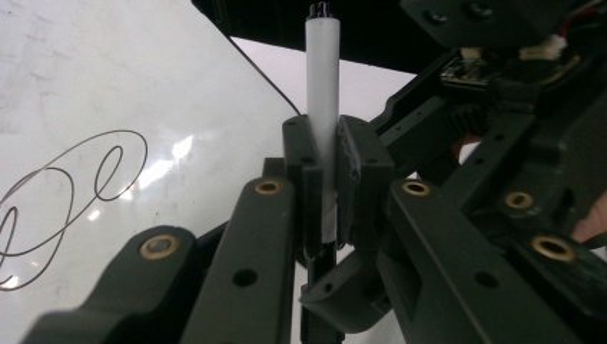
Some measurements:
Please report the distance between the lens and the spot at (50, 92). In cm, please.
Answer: 17.7 cm
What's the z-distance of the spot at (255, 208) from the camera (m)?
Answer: 0.072 m
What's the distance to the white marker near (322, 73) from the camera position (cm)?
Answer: 10.7 cm
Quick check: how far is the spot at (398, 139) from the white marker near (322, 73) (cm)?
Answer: 5.3 cm
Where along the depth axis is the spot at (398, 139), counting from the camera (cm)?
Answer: 14.1 cm
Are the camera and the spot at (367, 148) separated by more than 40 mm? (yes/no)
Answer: yes
